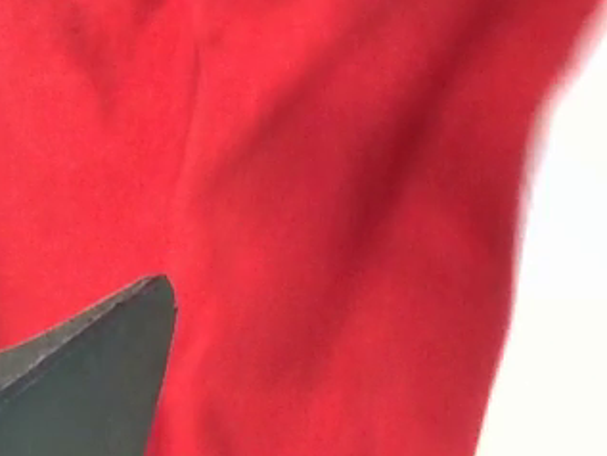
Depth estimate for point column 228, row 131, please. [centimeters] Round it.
approx. 22 centimeters
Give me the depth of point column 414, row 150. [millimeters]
approx. 208 millimeters
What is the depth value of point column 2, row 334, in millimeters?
approx. 278 millimeters
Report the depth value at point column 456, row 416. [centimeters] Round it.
approx. 22 centimeters
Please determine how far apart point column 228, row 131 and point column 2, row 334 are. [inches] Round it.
approx. 5 inches
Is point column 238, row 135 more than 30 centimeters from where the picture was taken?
no
